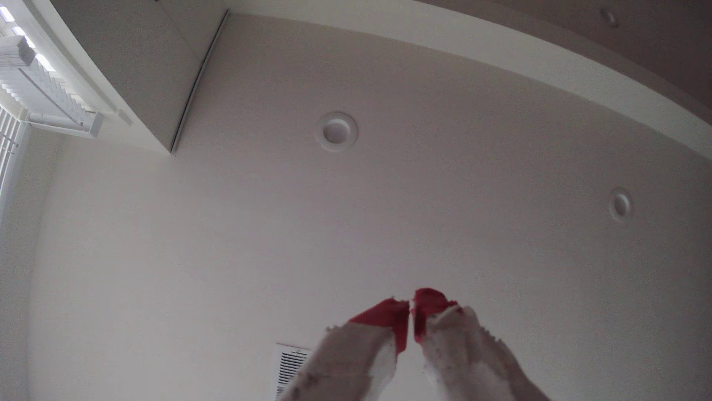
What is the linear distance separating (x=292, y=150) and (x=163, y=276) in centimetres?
33.3

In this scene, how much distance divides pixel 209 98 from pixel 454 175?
487 mm

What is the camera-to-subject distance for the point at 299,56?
842mm

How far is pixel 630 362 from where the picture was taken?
0.792 meters

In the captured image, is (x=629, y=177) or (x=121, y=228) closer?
(x=121, y=228)

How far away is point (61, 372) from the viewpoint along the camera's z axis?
682 millimetres

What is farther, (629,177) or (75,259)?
(629,177)

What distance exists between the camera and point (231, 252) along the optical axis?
764 mm

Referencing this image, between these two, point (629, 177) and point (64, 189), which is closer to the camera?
point (64, 189)

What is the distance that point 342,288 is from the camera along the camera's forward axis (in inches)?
30.30

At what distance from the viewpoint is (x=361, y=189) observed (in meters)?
0.805

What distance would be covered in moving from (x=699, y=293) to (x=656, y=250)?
219 millimetres

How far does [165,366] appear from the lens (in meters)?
0.714

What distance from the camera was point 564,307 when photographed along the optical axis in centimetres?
79.8

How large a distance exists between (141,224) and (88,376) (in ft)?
1.162

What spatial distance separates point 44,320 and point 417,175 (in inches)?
33.82

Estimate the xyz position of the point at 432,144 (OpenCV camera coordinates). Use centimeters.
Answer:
(10.7, -11.9, 83.3)

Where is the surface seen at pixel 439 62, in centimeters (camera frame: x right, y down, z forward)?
(13.0, -29.3, 87.0)

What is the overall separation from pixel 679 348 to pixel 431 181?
748 millimetres

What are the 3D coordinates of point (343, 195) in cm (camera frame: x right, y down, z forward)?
(-5.3, -2.4, 79.9)

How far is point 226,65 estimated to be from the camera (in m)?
0.824
